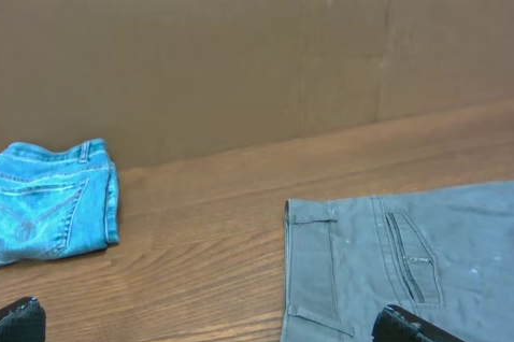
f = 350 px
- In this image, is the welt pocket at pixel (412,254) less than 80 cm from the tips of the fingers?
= yep
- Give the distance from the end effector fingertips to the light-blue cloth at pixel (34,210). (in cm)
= 42.6
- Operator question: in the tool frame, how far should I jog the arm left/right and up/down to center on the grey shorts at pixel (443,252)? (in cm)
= right by 22.5 and down by 12.7
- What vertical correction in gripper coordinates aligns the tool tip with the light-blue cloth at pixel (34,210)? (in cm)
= down by 14.6
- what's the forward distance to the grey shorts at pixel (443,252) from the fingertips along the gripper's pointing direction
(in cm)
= 20.8
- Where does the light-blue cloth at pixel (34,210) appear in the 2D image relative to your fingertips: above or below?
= above
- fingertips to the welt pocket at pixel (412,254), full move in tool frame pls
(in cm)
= right by 19.6, down by 13.0 and forward by 20.9
